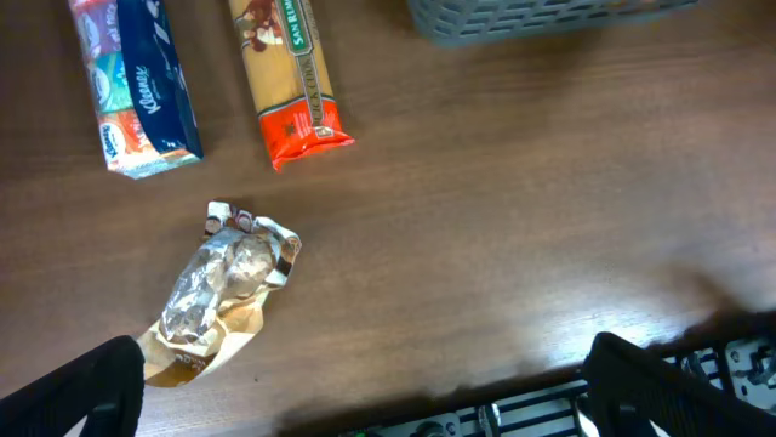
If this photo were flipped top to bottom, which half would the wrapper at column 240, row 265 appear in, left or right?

left

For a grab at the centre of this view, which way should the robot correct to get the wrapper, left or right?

left

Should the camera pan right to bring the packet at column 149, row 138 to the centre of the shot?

no

